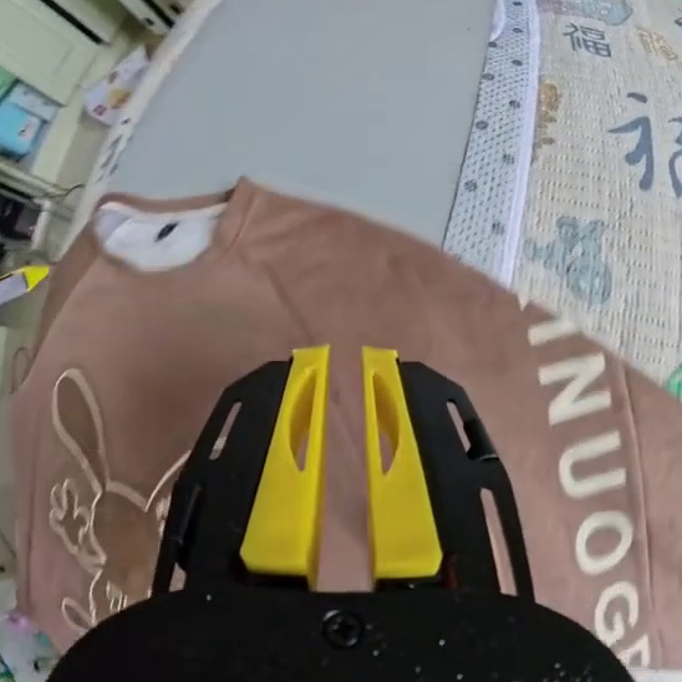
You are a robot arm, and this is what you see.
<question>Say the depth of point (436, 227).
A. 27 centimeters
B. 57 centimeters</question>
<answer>A</answer>
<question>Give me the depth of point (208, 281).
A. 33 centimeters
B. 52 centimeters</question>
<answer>A</answer>
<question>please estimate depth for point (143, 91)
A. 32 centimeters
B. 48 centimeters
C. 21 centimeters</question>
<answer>B</answer>
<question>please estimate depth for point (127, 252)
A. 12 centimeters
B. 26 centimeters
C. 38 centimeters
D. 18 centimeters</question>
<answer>C</answer>
